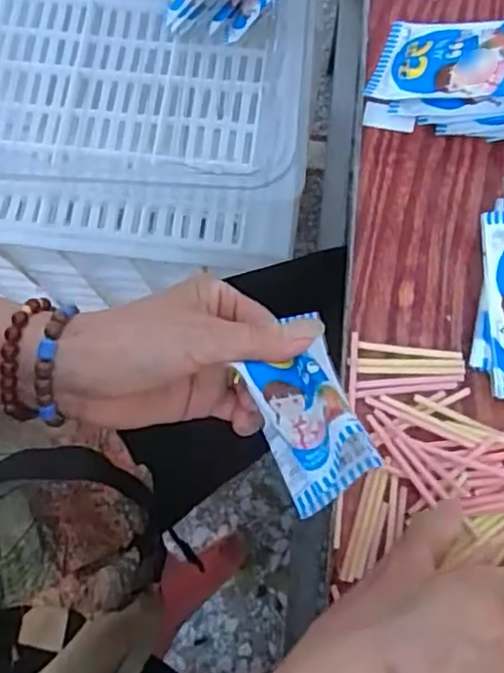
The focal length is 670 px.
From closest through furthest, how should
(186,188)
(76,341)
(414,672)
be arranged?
1. (414,672)
2. (76,341)
3. (186,188)

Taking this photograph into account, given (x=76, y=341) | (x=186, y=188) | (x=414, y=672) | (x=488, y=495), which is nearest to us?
(x=414, y=672)

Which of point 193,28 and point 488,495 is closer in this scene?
point 488,495

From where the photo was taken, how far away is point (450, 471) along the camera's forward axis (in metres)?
0.37

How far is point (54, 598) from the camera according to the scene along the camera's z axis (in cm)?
37.5

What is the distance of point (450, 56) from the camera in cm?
39.3

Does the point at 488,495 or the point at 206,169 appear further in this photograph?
the point at 206,169

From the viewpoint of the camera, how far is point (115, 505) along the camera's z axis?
1.556 feet

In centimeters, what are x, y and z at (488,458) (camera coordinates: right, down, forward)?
(12.6, 6.3, 36.6)

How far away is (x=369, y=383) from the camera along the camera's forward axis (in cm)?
38.4

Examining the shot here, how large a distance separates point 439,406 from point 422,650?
135 millimetres

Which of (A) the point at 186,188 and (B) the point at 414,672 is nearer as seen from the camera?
(B) the point at 414,672

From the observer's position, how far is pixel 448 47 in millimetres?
397

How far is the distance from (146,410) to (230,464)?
0.840 ft

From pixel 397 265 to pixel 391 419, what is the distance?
91 millimetres

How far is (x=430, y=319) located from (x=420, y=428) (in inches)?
2.47

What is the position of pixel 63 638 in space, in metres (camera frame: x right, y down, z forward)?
(-0.098, 0.155, 0.371)

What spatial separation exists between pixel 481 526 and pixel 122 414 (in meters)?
0.19

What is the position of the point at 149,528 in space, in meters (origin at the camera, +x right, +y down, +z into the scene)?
(-0.071, 0.131, 0.484)

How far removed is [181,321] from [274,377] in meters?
0.05

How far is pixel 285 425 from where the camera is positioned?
0.30m

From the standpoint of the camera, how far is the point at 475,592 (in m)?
0.29

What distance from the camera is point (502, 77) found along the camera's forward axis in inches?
14.70
